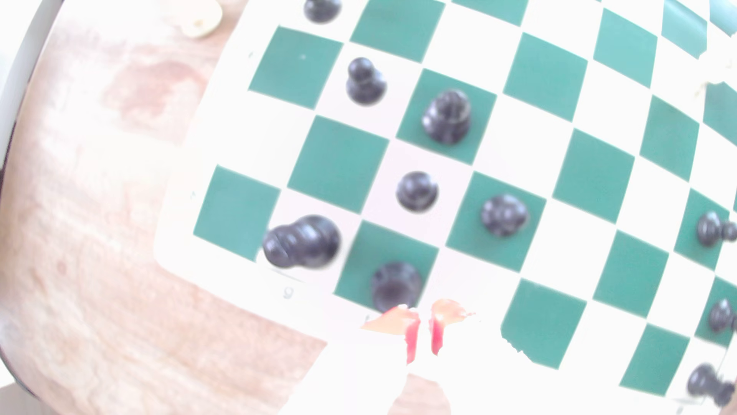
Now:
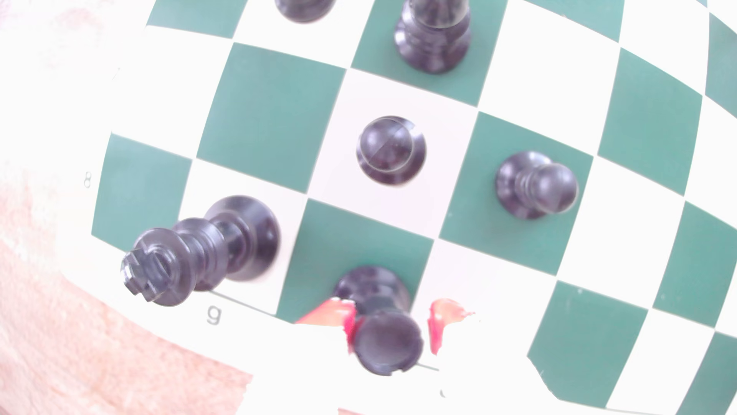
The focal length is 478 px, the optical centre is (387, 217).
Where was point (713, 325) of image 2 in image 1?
[643, 316]
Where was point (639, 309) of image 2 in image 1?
[580, 300]
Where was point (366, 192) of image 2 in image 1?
[399, 216]
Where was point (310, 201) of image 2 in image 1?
[363, 220]
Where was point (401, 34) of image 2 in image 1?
[427, 119]
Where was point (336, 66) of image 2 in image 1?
[384, 137]
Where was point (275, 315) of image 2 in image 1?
[333, 293]
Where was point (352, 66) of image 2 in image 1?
[395, 137]
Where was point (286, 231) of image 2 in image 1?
[345, 238]
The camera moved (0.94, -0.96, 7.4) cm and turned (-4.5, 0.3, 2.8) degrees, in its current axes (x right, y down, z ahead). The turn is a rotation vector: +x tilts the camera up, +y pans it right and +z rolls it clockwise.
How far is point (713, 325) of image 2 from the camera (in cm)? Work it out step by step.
Same point in image 1: (643, 316)
Lens distortion: too large to triangulate
Depth ≈ 12.5 cm
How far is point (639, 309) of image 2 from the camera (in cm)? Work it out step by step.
Same point in image 1: (580, 300)
Lens distortion: too large to triangulate
Depth ≈ 12.6 cm
